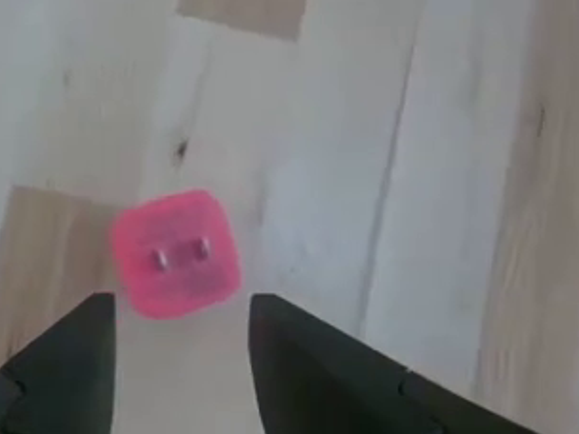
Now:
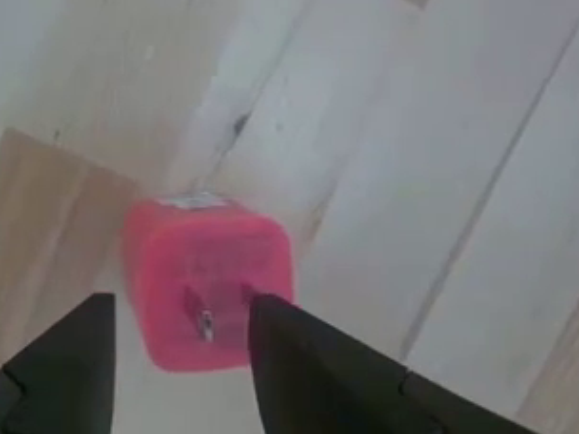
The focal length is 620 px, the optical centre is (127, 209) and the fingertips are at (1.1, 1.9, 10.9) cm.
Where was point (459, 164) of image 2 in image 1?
[358, 148]
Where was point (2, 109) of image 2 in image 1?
[9, 175]
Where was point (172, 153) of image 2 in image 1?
[137, 181]
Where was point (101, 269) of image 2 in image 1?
[102, 280]
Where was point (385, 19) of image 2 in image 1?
[269, 56]
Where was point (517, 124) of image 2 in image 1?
[394, 110]
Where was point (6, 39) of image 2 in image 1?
[2, 123]
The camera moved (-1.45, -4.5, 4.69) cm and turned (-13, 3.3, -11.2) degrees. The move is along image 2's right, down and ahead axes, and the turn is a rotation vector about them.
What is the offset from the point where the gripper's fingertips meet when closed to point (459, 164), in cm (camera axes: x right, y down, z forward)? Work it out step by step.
Same point in image 1: (358, 148)
Lens distortion: small
Without the rotation = (358, 148) rotated by (13, -3.3, 11.2) degrees = (348, 49)
Shift in y = 49 − 164 = -115 px
Pixels from centre = 49 − 209 = -160 px
Depth = (focal length × move down − pixels from centre × move ahead) / shift = (620 × (-4.5) − (-160) × 4.69) / (-115) = (-2790 − (-750.4)) / (-115) = -2039.6 / (-115) = 17.7 cm
Right of the camera = (x − centre x) × depth / focal length = (459 − 127) × 17.7 / 620 = 9.5 cm
Down from the camera = (y − centre y) × depth / focal length = (164 − 209) × 17.7 / 620 = -1.3 cm
From the fingertips = (right, down, depth) − fingertips = (9.5, -1.3, 17.7) − (1.1, 1.9, 10.9) = (8.4, -3.2, 6.8) cm
Would the fingertips close on that exact spot? no
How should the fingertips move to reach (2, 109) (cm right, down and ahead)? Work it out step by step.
Same point in image 1: (9, 175)
Lens distortion: small
Without the rotation = (9, 175) rotated by (13, -3.3, 11.2) degrees = (-11, 1)
Shift in y = 1 − 109 = -108 px
Pixels from centre = 1 − 209 = -208 px
Depth = (focal length × move down − pixels from centre × move ahead) / shift = (620 × (-4.5) − (-208) × 4.69) / (-108) = (-2790 − (-975.52)) / (-108) = -1814.48 / (-108) = 16.8 cm
Right of the camera = (x − centre x) × depth / focal length = (2 − 127) × 16.8 / 620 = -3.4 cm
Down from the camera = (y − centre y) × depth / focal length = (109 − 209) × 16.8 / 620 = -2.7 cm
From the fingertips = (right, down, depth) − fingertips = (-3.4, -2.7, 16.8) − (1.1, 1.9, 10.9) = (-4.5, -4.6, 5.9) cm
Would the fingertips close on that exact spot? no
